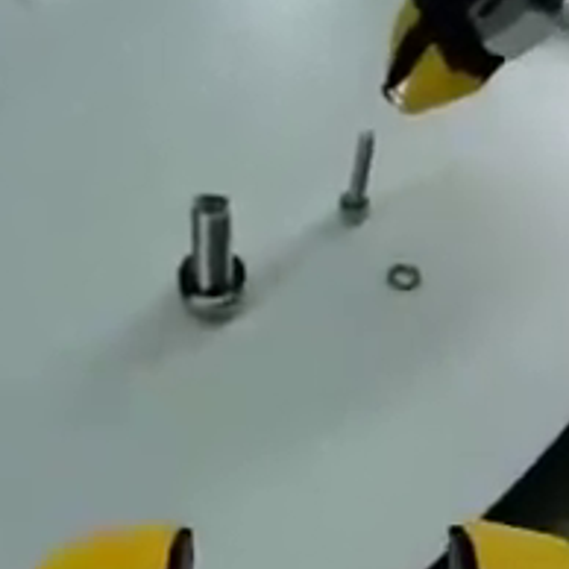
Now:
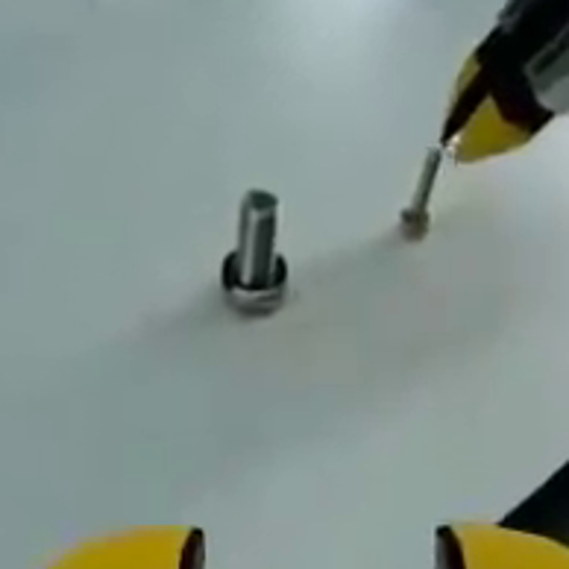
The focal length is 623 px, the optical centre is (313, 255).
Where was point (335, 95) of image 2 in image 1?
[282, 80]
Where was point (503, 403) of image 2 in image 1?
[478, 389]
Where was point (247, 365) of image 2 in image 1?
[213, 373]
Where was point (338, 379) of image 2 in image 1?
[307, 380]
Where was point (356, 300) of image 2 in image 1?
[319, 295]
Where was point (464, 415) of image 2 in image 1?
[440, 405]
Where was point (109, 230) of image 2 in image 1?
[60, 243]
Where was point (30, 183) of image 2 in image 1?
out of view
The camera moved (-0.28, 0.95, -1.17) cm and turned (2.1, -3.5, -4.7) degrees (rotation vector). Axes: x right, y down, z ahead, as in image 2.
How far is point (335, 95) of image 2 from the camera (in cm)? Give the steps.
Match in image 1: (282, 80)
Lens distortion: small
With the camera's turn undone = (282, 80) rotated by (-2.1, 3.5, 4.7) degrees = (334, 104)
Parallax in y = 104 - 95 = 9 px, too small to triangulate
Depth by eye ~ 49.1 cm
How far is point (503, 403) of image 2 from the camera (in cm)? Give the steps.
Match in image 1: (478, 389)
Lens distortion: too large to triangulate
Depth by eye ~ 30.7 cm
